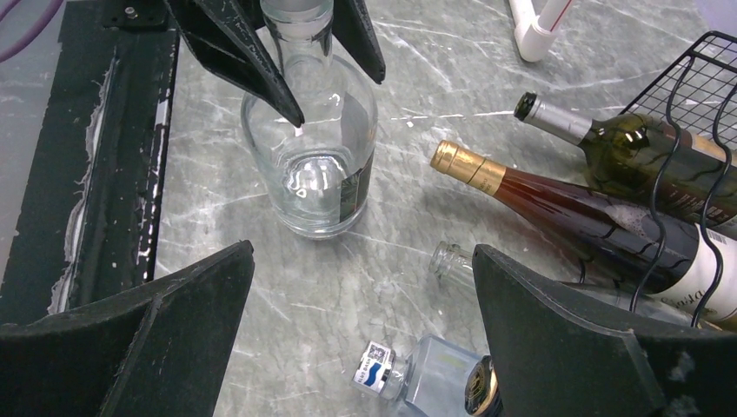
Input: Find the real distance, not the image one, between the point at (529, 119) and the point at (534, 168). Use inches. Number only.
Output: 2.4
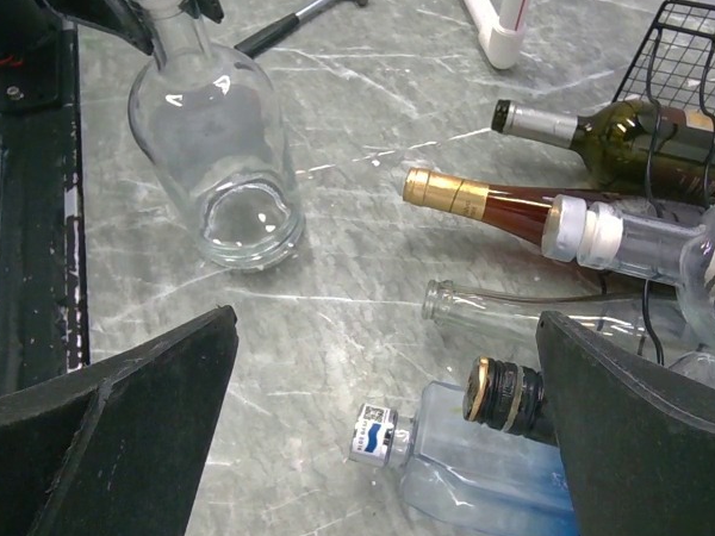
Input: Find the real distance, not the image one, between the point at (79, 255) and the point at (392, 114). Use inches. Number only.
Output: 11.9
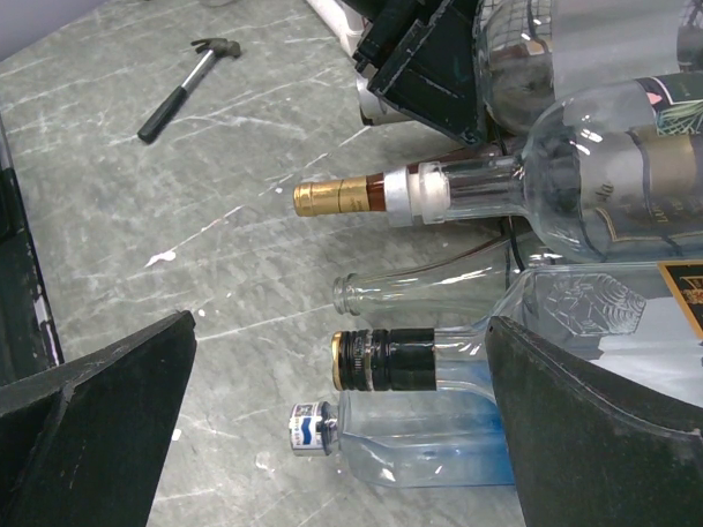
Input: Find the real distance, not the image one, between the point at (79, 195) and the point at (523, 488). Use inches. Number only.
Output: 23.1
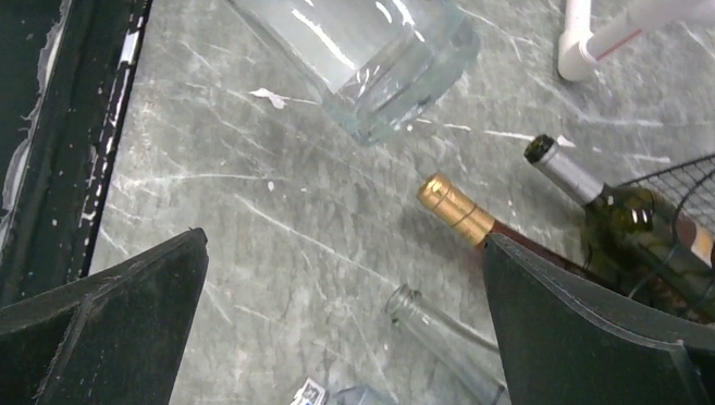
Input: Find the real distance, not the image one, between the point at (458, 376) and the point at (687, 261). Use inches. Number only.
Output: 8.3
